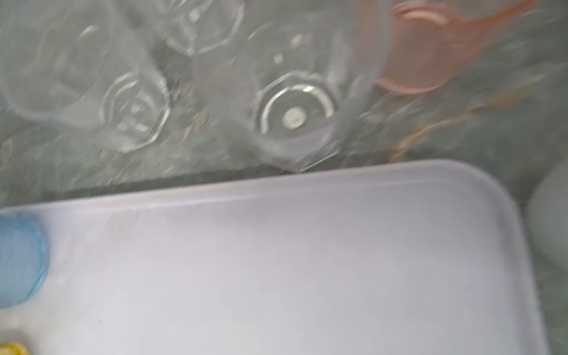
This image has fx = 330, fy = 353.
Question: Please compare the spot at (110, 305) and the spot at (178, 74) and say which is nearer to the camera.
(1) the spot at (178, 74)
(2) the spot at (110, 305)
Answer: 2

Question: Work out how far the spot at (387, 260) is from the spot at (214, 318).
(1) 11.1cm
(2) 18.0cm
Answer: 1

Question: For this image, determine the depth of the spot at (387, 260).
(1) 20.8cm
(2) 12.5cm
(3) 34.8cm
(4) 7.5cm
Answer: 1

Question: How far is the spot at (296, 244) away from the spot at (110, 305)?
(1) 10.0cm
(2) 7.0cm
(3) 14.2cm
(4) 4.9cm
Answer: 3

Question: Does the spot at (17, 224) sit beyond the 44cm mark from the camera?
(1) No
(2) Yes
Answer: 1

